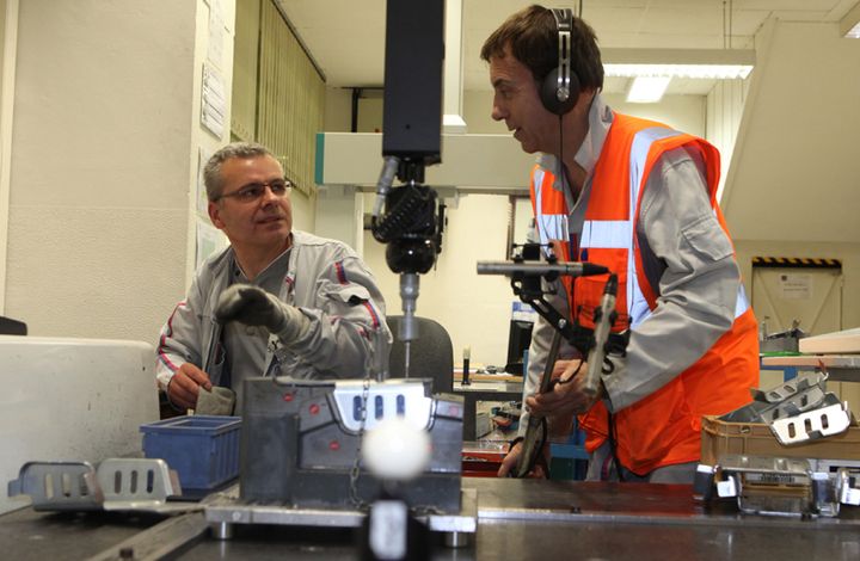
What's the minimum gripper opening that fits around the blue plastic crate near 196,449?
Answer: 0.4 feet
How long does the handheld microphone near 540,269 measure from end to end?
Answer: around 0.7 feet
Does the handheld microphone near 540,269 fit in 0.03 feet of space side to side?
Answer: No
